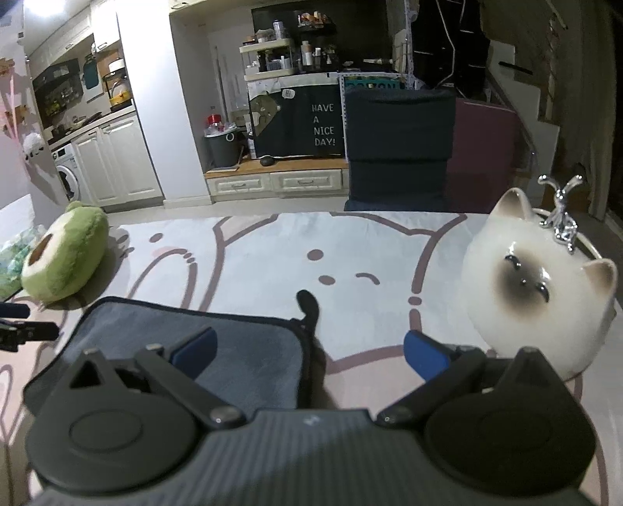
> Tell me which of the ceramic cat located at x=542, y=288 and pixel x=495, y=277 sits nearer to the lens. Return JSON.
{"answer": "ceramic cat located at x=542, y=288"}
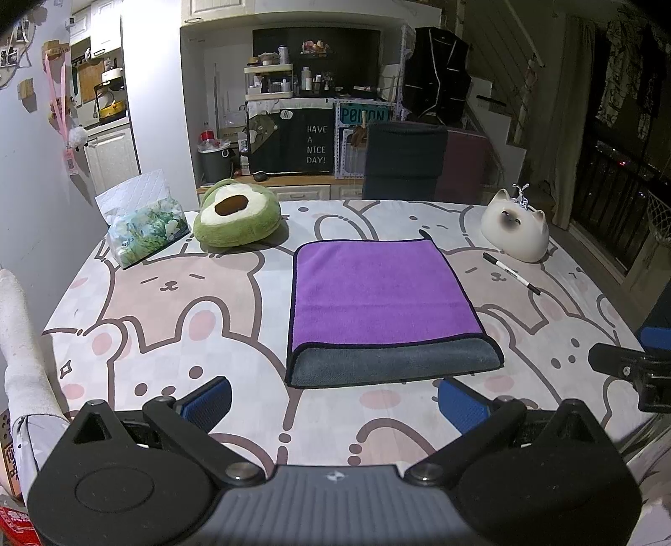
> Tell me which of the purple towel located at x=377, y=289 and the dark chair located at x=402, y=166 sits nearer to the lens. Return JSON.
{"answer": "purple towel"}
